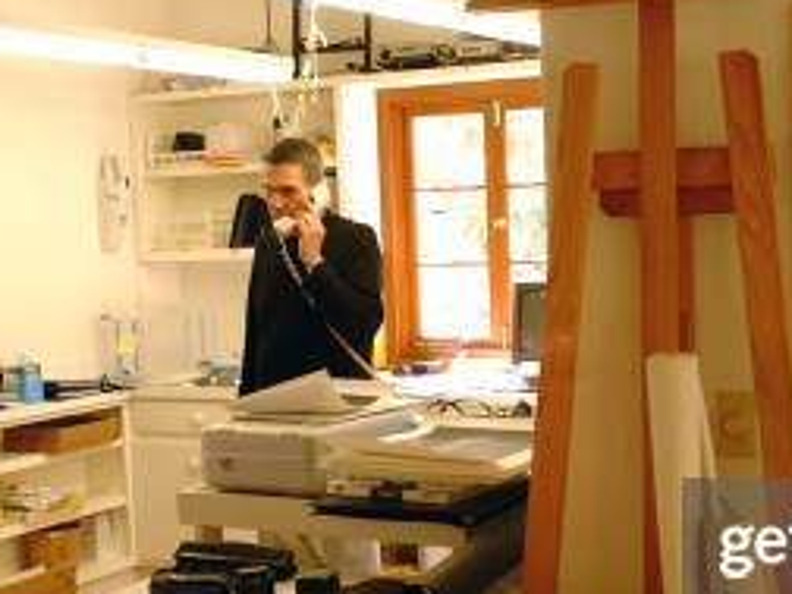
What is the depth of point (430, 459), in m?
2.709
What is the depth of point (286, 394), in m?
3.023
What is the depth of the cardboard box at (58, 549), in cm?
531.6
